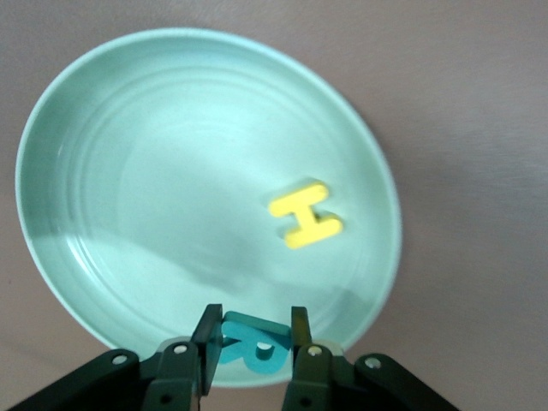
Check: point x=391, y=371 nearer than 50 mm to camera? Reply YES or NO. NO
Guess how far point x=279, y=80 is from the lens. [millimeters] Roughly 149 mm.
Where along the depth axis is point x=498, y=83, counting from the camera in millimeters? Around 151 mm.
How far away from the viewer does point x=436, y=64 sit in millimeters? Around 151 mm.
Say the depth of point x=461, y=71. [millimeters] Around 151 mm.
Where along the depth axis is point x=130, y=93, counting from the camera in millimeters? Close to 164 mm.
